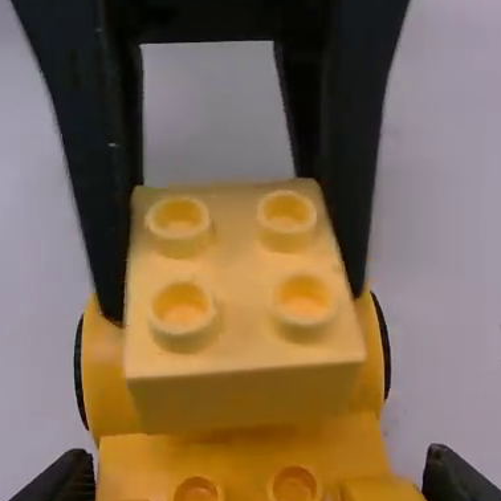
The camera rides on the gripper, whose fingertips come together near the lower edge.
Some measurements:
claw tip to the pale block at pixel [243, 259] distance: 4.2 centimetres
